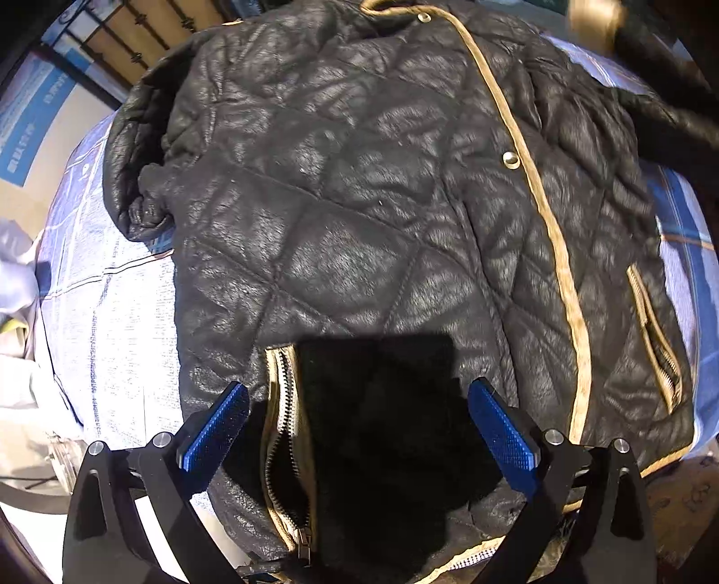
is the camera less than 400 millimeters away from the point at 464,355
yep
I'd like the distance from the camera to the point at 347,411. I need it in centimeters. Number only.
16.3
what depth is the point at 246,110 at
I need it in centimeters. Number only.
19.7
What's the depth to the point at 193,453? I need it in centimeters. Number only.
6.2
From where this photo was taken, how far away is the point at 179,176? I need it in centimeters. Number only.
19.2
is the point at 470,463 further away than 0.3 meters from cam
nope
